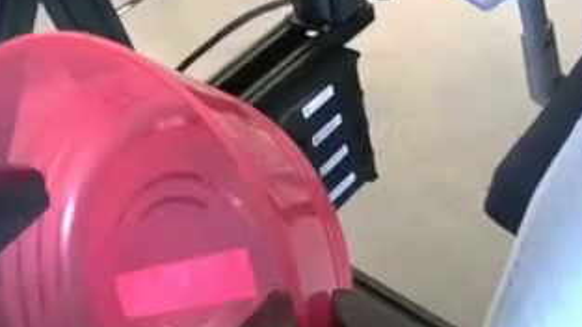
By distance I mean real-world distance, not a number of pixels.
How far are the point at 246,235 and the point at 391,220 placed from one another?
4.060 ft

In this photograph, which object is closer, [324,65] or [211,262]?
[211,262]

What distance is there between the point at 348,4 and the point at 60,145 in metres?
0.483

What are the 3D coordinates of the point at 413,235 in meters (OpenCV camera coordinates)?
(0.264, 0.158, 1.317)

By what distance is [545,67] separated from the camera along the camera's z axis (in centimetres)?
93.0

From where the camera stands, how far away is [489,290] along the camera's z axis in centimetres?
117.3

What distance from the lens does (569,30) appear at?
1.610 metres

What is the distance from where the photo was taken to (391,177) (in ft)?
4.755

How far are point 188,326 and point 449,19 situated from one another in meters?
1.812

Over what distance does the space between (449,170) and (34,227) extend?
1331 millimetres

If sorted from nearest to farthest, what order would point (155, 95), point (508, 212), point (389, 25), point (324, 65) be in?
point (155, 95) → point (324, 65) → point (508, 212) → point (389, 25)

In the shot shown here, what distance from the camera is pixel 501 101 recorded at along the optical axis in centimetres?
154.2

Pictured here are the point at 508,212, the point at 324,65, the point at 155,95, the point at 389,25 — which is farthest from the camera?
the point at 389,25

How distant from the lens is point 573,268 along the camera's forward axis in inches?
26.07

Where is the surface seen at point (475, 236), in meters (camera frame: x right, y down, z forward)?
(0.383, 0.156, 1.273)

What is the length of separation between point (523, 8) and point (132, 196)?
850 mm

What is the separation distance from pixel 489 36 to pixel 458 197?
597 mm

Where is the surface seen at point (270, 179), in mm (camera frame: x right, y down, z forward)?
(-4, 3, 112)

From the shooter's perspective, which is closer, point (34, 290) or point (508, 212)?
point (34, 290)

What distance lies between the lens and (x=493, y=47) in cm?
169.5

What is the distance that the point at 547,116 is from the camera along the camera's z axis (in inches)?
32.51

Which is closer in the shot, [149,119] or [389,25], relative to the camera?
[149,119]

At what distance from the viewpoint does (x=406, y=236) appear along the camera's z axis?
1317 mm
